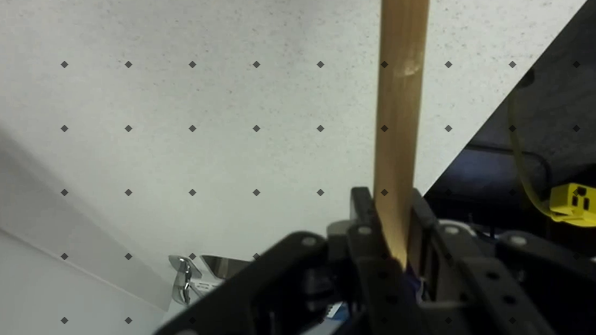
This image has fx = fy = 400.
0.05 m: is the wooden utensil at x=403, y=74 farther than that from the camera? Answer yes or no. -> Yes.
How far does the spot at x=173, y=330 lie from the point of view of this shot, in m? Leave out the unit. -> 0.087
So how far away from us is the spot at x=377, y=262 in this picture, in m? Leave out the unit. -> 0.103
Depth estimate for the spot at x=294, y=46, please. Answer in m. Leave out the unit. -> 0.313
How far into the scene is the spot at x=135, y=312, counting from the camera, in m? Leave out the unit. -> 1.154
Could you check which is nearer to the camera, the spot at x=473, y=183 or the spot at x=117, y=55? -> spot at x=117, y=55
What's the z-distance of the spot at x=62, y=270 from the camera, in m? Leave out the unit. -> 0.818
